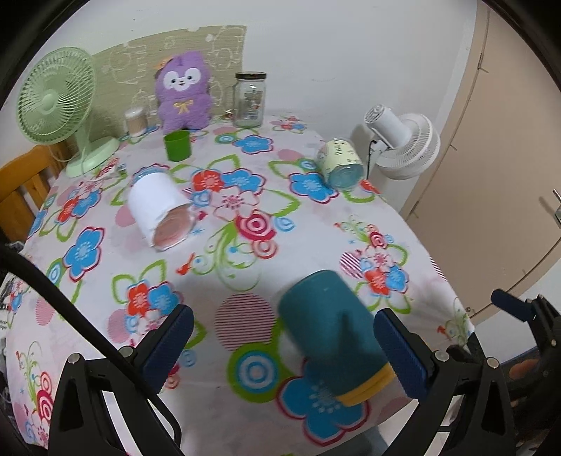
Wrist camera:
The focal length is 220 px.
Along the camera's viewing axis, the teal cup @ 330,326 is 14.8 centimeters out.
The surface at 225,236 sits 25.2 centimeters from the camera.
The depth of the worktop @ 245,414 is 13.8 centimeters.
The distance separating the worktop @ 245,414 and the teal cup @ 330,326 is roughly 10.6 centimeters.
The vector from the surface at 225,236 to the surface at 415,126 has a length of 73.4 centimeters.
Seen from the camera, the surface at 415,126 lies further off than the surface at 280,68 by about 9.0 centimeters.
